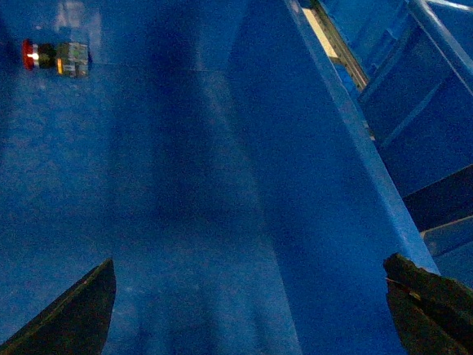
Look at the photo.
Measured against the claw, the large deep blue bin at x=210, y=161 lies left.
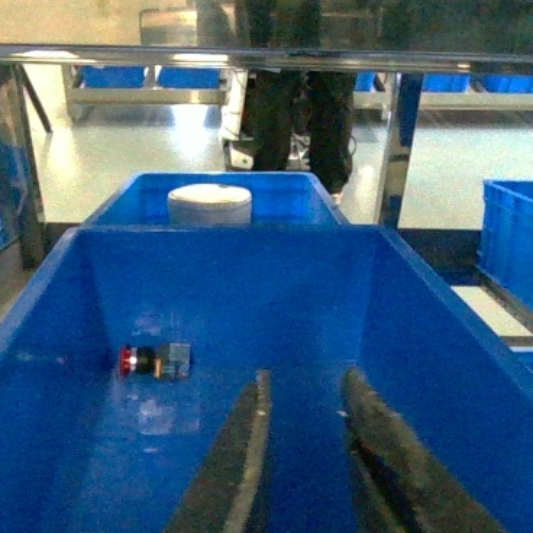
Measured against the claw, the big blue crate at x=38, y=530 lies left.
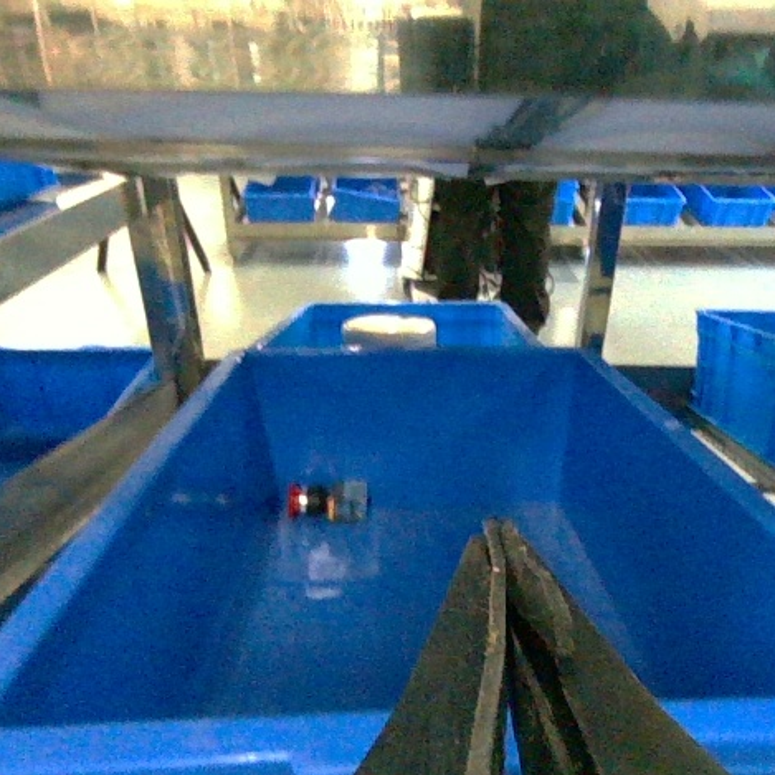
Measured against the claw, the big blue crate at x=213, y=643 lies left.
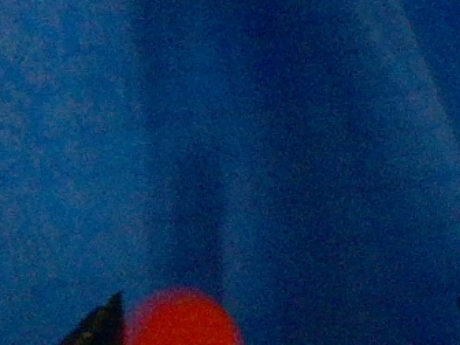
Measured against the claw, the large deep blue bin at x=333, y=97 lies right.
